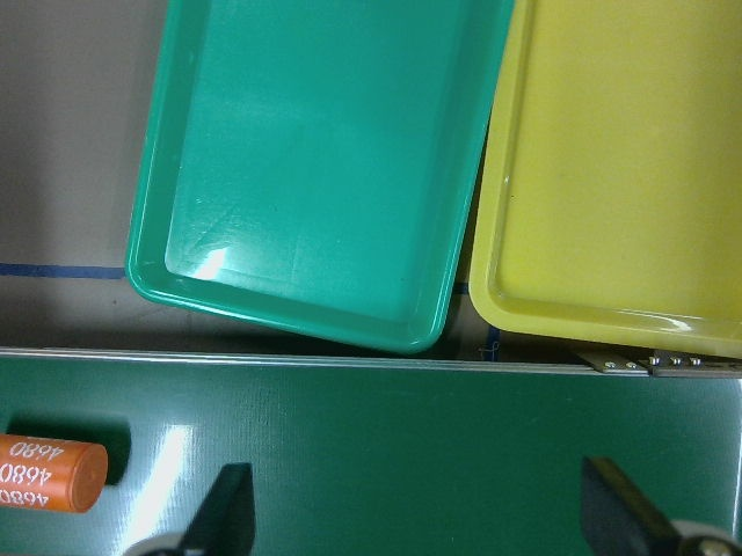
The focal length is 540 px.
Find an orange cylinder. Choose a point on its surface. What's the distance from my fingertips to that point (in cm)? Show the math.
Where the fingertips would meet: at (413, 472), depth ≈ 16.0 cm
Orange cylinder: at (58, 475), depth ≈ 34.4 cm
Forward = object depth - fingertip depth = 34.4 - 16.0 = 18.4 cm
Right of the fingertips ≈ -21.3 cm
Down from the fingertips ≈ 6.9 cm
Straight-line distance = √(forward² + right² + down²) = √(18.4² + (-21.3)² + 6.9²) = 29.0 cm
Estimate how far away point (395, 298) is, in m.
0.433
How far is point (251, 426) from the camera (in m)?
0.377
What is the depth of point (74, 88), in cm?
43.2
